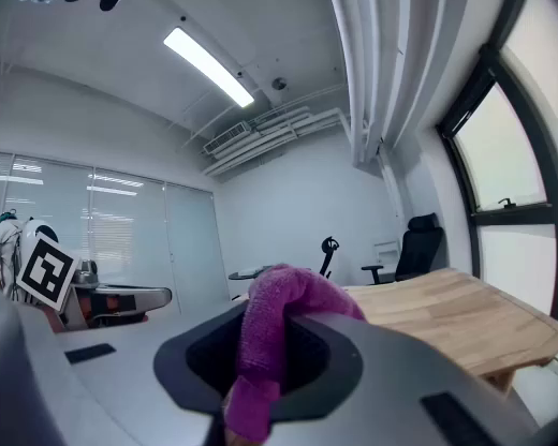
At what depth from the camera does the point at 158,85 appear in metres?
1.501

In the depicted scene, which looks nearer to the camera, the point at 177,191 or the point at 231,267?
the point at 177,191

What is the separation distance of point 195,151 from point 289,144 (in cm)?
189.0

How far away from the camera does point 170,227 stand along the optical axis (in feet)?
7.369

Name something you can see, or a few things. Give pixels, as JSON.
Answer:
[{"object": "purple cloth", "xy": [275, 311]}]

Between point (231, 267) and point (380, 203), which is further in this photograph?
point (231, 267)

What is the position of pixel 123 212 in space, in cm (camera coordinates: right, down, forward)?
(-209.6, -13.7, 164.1)

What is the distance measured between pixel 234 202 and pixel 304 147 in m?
1.696

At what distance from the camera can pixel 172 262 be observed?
7.085 ft

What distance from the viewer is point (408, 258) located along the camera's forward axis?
141.0cm

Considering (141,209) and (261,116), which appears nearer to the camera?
(141,209)

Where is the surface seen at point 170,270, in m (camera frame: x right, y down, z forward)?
(-1.638, 0.737, 2.091)

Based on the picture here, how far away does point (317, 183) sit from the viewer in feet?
8.505

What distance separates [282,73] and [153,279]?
134.96 inches

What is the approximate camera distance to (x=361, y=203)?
7.593 ft

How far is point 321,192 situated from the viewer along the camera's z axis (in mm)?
2555

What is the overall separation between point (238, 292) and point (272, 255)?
104.0cm

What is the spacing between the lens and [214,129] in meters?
2.663
